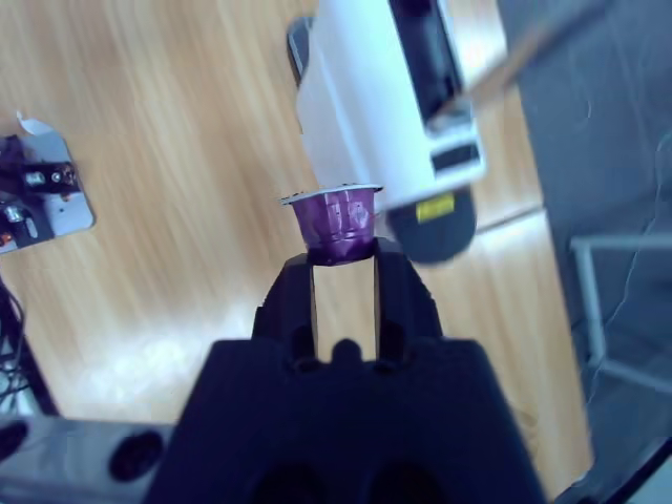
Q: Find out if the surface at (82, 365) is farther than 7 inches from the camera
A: yes
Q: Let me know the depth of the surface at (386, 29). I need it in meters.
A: 0.243 meters
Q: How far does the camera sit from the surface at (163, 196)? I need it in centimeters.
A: 38.0 centimeters
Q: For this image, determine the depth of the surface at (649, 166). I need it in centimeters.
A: 196.8 centimeters
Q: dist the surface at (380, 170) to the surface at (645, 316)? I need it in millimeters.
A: 2604 millimeters
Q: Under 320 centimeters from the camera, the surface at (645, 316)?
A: yes
